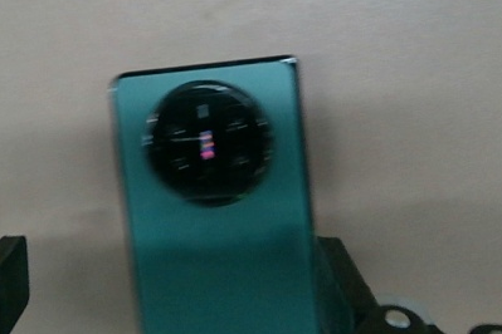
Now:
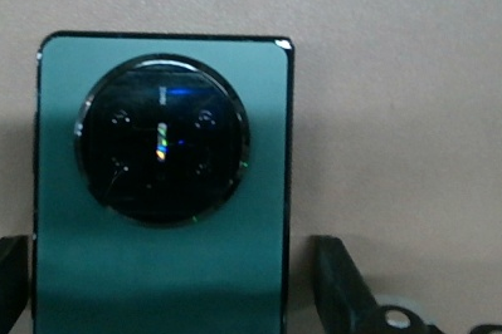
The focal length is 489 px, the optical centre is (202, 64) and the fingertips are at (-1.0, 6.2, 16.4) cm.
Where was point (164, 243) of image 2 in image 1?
[219, 217]
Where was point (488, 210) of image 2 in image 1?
[478, 167]
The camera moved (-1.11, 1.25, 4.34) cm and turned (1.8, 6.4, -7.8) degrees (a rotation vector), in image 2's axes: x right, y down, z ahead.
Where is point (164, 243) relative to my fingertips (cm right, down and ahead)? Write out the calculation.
In image 1: (219, 217)
Lens distortion: small
Without the rotation = (219, 217) rotated by (-1.8, -6.4, 7.8) degrees = (142, 232)
Disparity in x = 142 − 164 = -22 px
Pixels from centre = 142 − 202 = -60 px
Depth = (focal length × move right − pixels from centre × move ahead) ÷ disparity = (489 × (-1.11) − (-60) × 4.34) ÷ (-22) = (-542.79 − (-260.4)) ÷ (-22) = -282.39 ÷ (-22) = 12.8 cm
Right of the camera = (x − centre x) × depth ÷ focal length = (164 − 202) × 12.8 ÷ 489 = -1.0 cm
Down from the camera = (y − centre y) × depth ÷ focal length = (243 − 64) × 12.8 ÷ 489 = 4.7 cm
From the fingertips = (right, down, depth) − fingertips = (-1.0, 4.7, 12.8) − (-1.0, 6.2, 16.4) = (0.0, -1.5, -3.6) cm
Between the fingers? maybe
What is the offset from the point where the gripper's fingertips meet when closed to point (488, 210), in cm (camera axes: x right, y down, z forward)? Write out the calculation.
In image 1: (478, 167)
Lens distortion: small
Without the rotation = (478, 167) rotated by (-1.8, -6.4, 7.8) degrees = (396, 209)
Disparity in x = 396 − 488 = -92 px
Pixels from centre = 396 − 202 = 194 px
Depth = (focal length × move right − pixels from centre × move ahead) ÷ disparity = (489 × (-1.11) − 194 × 4.34) ÷ (-92) = (-542.79 − 841.96) ÷ (-92) = -1384.75 ÷ (-92) = 15.1 cm
Right of the camera = (x − centre x) × depth ÷ focal length = (488 − 202) × 15.1 ÷ 489 = 8.8 cm
Down from the camera = (y − centre y) × depth ÷ focal length = (210 − 64) × 15.1 ÷ 489 = 4.5 cm
From the fingertips = (right, down, depth) − fingertips = (8.8, 4.5, 15.1) − (-1.0, 6.2, 16.4) = (9.8, -1.7, -1.3) cm
Between the fingers? no
